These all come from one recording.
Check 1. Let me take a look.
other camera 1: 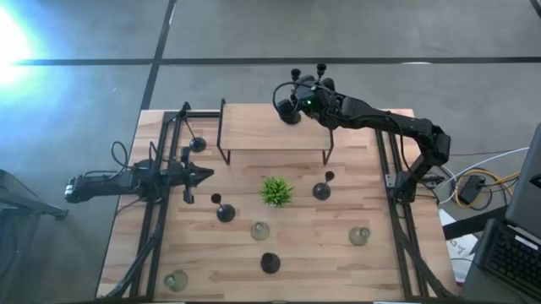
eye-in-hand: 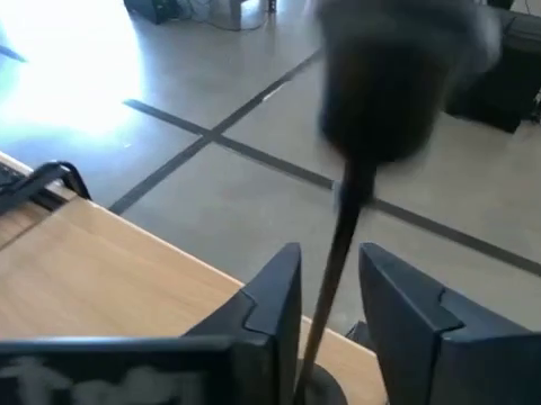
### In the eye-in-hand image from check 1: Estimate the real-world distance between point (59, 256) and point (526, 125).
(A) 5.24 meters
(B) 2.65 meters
B

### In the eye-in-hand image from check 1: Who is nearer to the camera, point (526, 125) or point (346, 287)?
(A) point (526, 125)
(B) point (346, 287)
B

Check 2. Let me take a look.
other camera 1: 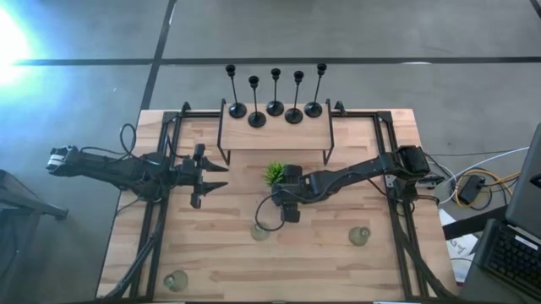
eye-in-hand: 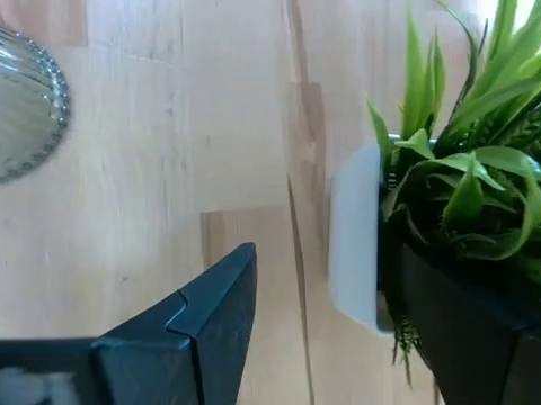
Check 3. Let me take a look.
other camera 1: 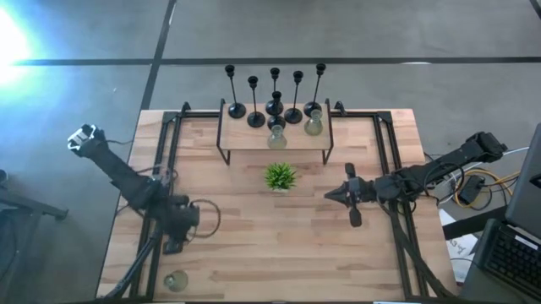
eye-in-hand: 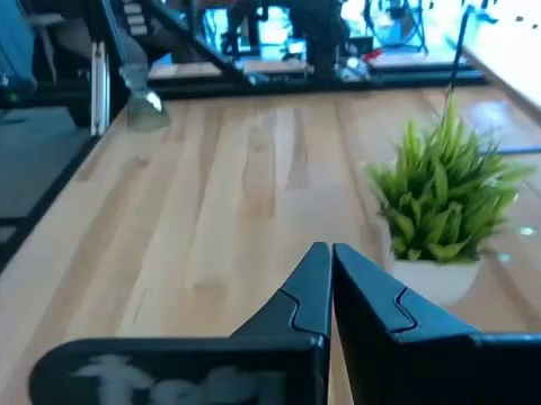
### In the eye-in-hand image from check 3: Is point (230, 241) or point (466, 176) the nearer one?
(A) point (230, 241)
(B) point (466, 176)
B

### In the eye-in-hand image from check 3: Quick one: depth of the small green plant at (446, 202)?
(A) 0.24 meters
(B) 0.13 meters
A

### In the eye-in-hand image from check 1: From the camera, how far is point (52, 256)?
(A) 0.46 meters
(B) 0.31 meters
B

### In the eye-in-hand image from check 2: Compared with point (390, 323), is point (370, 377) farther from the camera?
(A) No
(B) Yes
B

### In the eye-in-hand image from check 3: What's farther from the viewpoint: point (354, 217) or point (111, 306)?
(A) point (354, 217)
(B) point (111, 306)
A

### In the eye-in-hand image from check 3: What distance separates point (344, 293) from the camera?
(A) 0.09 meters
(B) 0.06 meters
A

